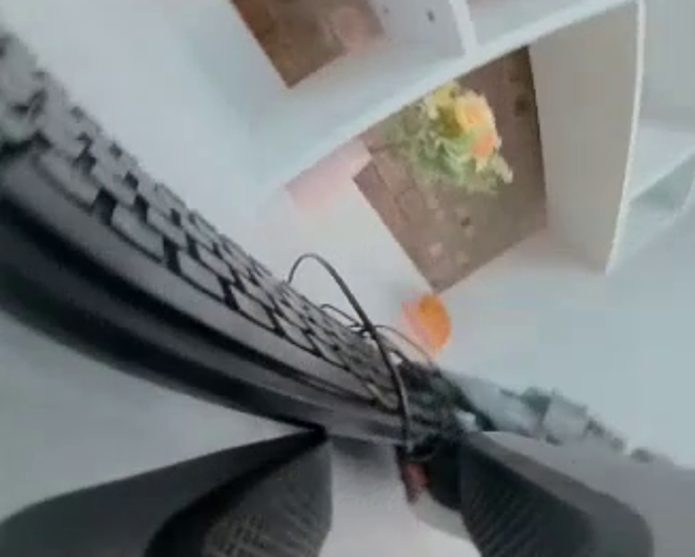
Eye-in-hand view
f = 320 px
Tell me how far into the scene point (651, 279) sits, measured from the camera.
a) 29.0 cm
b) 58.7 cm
b
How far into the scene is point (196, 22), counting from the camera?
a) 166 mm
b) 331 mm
b
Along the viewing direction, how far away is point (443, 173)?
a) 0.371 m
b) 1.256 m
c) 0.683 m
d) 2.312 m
a
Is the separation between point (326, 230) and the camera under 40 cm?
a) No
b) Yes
a
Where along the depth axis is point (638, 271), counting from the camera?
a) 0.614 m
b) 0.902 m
a
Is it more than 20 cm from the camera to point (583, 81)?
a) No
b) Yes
b
